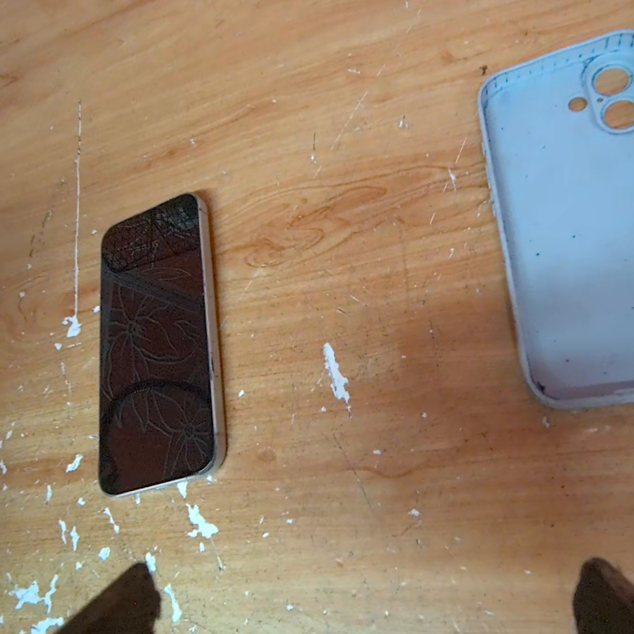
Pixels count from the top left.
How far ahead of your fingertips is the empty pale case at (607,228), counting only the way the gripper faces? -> 11.6 cm
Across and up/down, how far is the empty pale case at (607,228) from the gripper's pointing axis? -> right: 10.1 cm, up: 4.3 cm
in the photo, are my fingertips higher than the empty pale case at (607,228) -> no
